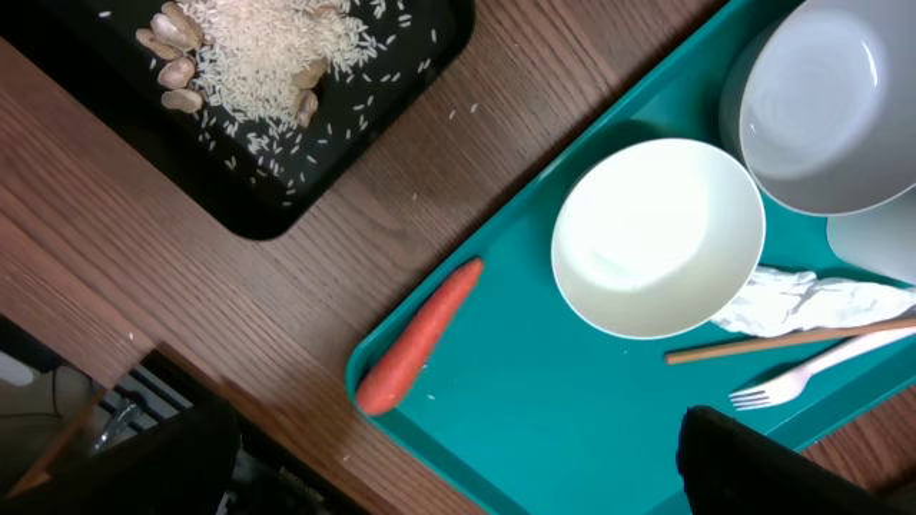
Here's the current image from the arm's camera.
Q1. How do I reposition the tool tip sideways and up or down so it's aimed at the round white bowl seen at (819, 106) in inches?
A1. Right by 8.5 in, up by 1.3 in.

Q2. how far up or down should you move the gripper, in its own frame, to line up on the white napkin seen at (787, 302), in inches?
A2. Down by 3.5 in.

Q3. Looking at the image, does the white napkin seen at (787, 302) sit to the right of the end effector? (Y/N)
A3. Y.

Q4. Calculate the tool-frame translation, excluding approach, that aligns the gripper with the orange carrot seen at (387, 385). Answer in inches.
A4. Left by 1.9 in, down by 5.7 in.

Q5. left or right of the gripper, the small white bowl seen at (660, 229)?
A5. Right.

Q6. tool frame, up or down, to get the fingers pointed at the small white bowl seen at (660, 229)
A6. Down.

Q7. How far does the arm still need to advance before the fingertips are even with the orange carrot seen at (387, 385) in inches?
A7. 6.9 in.

